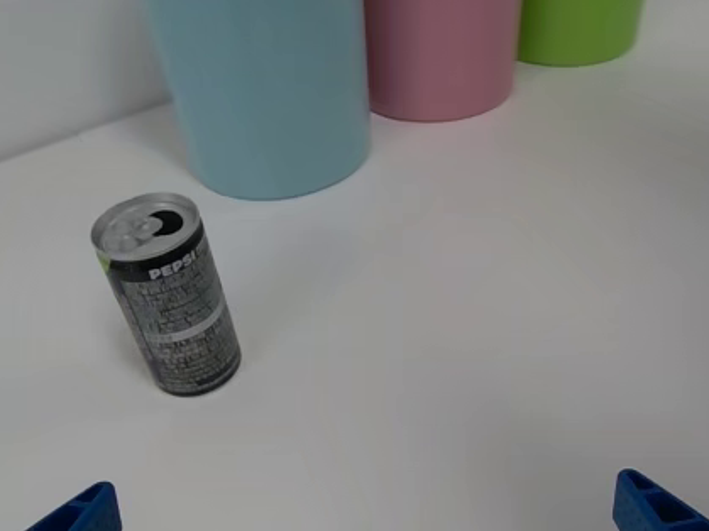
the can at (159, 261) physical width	4.9 centimetres
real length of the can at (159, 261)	11.0 centimetres
